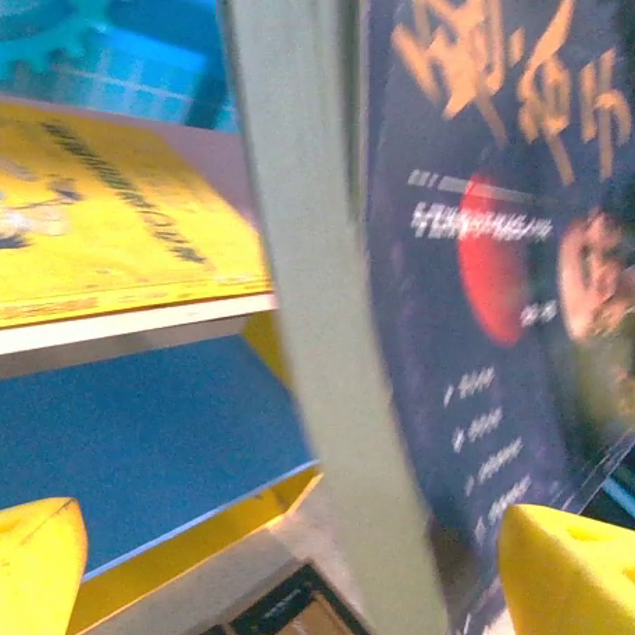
if the hand moves 6.1 centimetres straight ahead, does it still fall short of the yellow book at x=18, y=223 Answer: Yes
Gripper needs to go left or right to reach the yellow book at x=18, y=223? Answer: Left
Is the yellow book at x=18, y=223 higher or lower than the gripper's aim point in the wrist camera, and by what distance? Answer: Up by 1.5 centimetres
